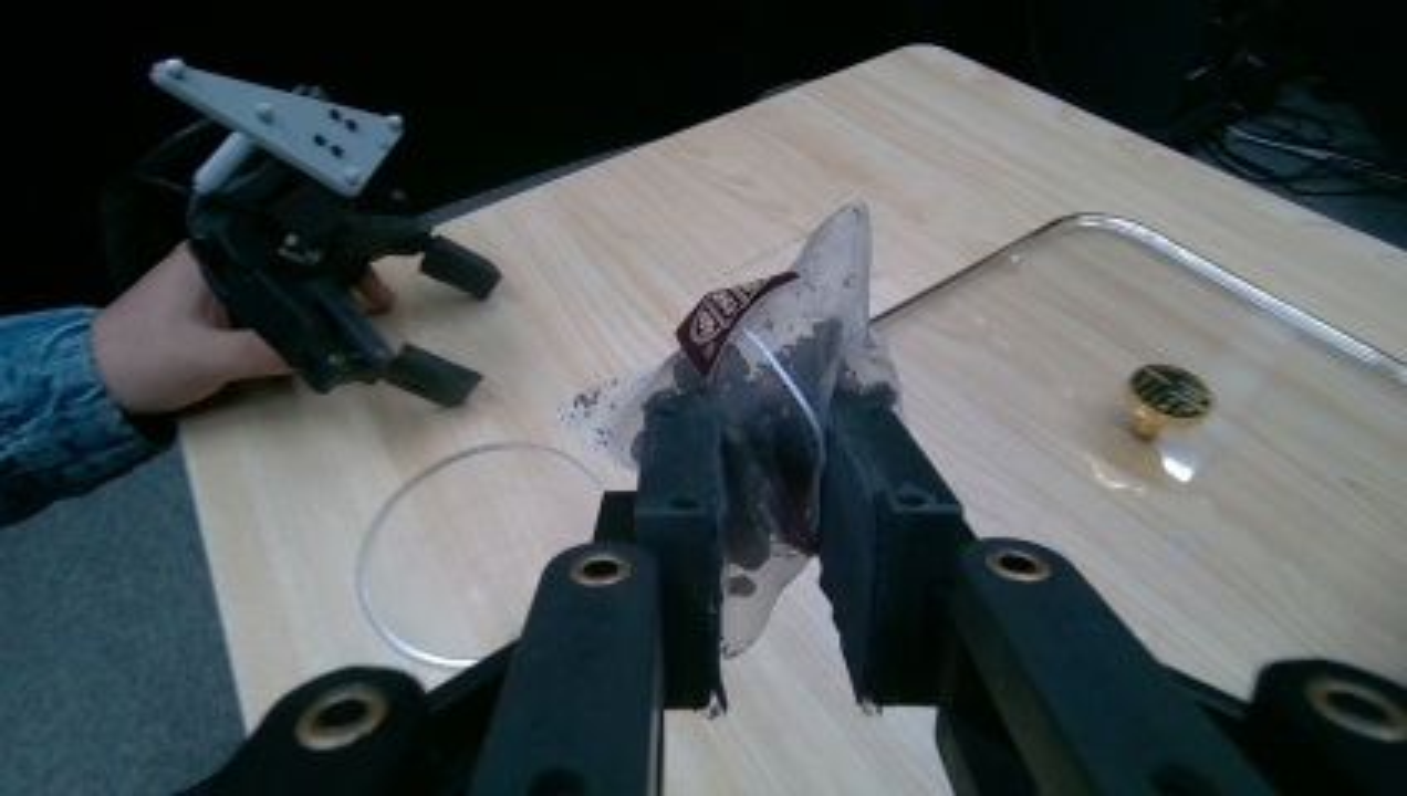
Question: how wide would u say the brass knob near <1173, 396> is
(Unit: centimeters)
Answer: 3.4 centimeters

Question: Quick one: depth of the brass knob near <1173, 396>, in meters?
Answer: 0.303 meters

